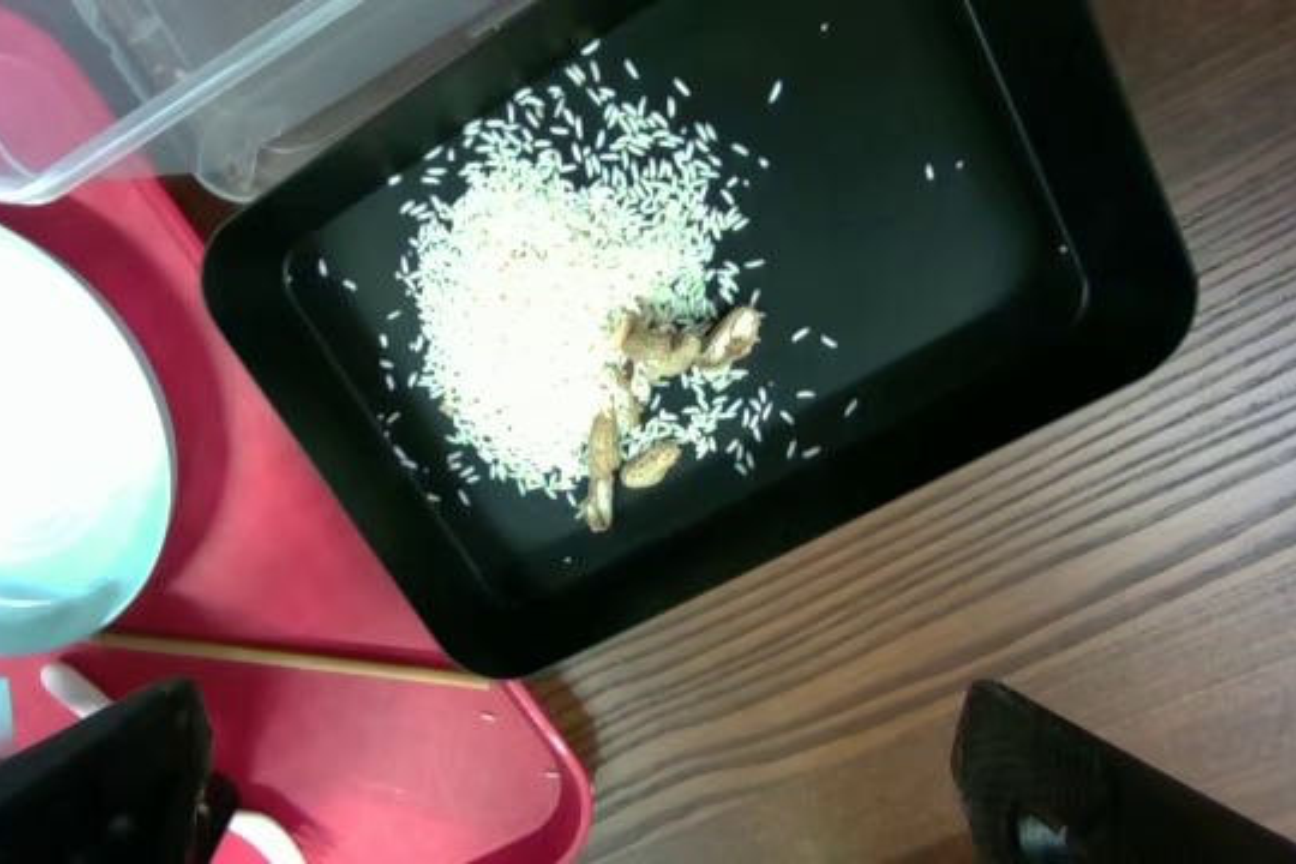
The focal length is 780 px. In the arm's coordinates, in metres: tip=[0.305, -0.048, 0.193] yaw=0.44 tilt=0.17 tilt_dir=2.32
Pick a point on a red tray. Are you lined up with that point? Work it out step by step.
Red tray: at (404, 771)
Going straight down, the gripper lands at: (611, 386)
Offset right in the picture ≈ -0.090 m
Offset up in the picture ≈ -0.181 m
Picture right, in the arm's axes = (cos(yaw), sin(yaw)) = (cos(0.44), sin(0.44)) = (0.905, 0.426)
Picture up, in the arm's axes = (-sin(yaw), cos(yaw)) = (-0.426, 0.905)
Move = offset right × picture right + offset up × picture up = -0.090 × (0.905, 0.426) + (-0.181) × (-0.426, 0.905) = (-0.004, -0.202) m
Goal = tip + move = (0.305, -0.048) + (-0.004, -0.202) = (0.301, -0.250) m
Length of the move = √((-0.004)² + (-0.202)²) = 0.202 m
Lined up (within 0.02 m)? 0.202 ≥ 0.02, so no
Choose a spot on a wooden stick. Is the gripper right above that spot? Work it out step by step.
Wooden stick: at (133, 644)
Going straight down, the gripper lands at: (611, 386)
Offset right in the picture ≈ -0.206 m
Offset up in the picture ≈ -0.122 m
Picture right, in the arm's axes = (cos(yaw), sin(yaw)) = (cos(0.44), sin(0.44)) = (0.905, 0.426)
Picture up, in the arm's axes = (-sin(yaw), cos(yaw)) = (-0.426, 0.905)
Move = offset right × picture right + offset up × picture up = -0.206 × (0.905, 0.426) + (-0.122) × (-0.426, 0.905) = (-0.134, -0.198) m
Goal = tip + move = (0.305, -0.048) + (-0.134, -0.198) = (0.171, -0.246) m
Length of the move = √((-0.134)² + (-0.198)²) = 0.239 m
Lined up (within 0.02 m)? 0.239 ≥ 0.02, so no
